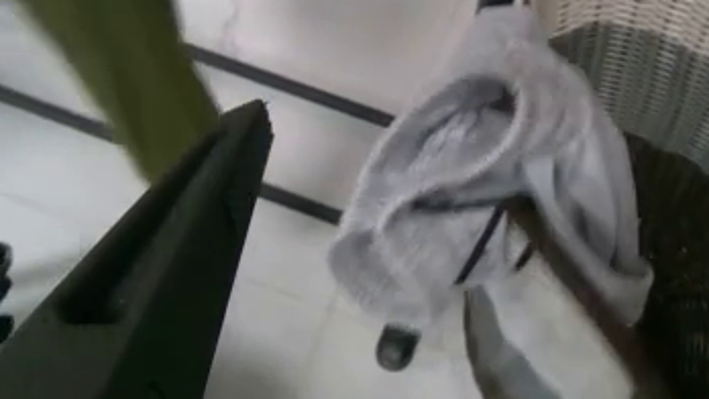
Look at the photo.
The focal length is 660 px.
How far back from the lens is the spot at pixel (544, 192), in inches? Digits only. 11.0
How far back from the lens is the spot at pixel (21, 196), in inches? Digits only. 34.3
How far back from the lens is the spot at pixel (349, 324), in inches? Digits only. 31.2
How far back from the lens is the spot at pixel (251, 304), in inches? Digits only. 31.7
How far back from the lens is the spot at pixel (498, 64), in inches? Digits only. 10.4
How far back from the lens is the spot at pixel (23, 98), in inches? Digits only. 36.0
